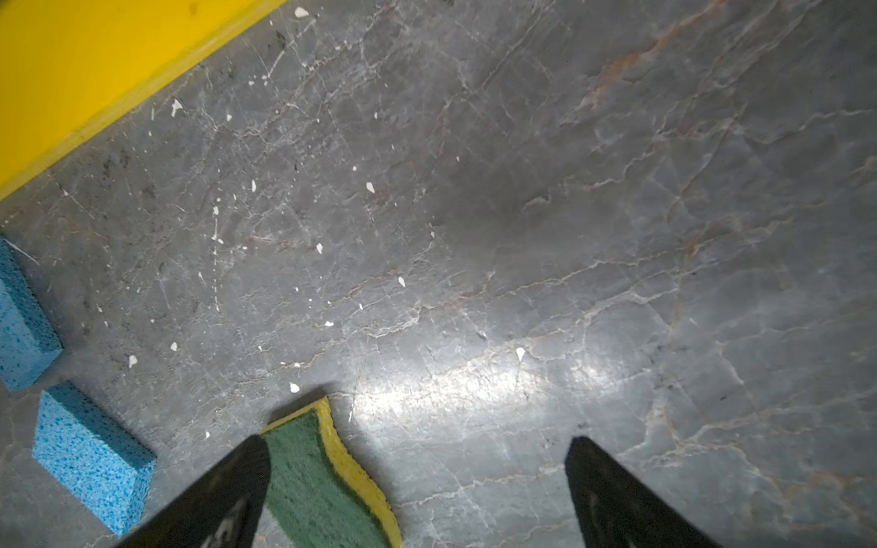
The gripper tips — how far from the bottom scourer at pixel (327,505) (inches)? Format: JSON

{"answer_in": 5.7}

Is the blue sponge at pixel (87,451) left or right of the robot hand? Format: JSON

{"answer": "left"}

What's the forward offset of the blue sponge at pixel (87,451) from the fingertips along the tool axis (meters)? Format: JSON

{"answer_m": 0.117}

